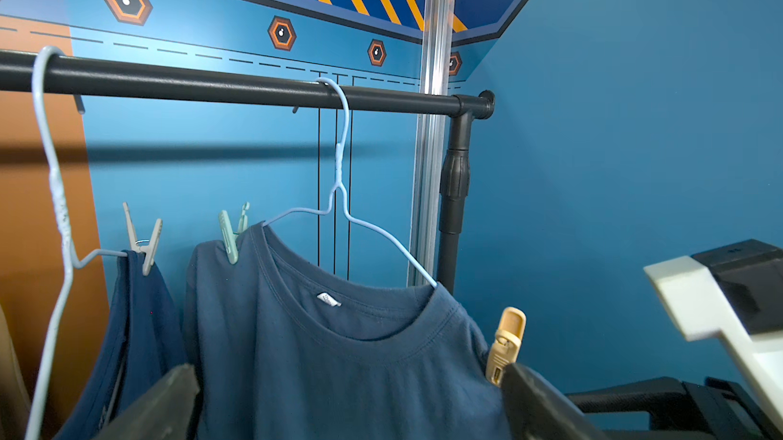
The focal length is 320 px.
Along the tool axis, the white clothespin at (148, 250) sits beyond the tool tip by 22 cm.
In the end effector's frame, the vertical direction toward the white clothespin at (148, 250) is down.
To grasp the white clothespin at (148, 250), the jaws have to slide left.
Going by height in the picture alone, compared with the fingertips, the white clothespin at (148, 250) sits higher.
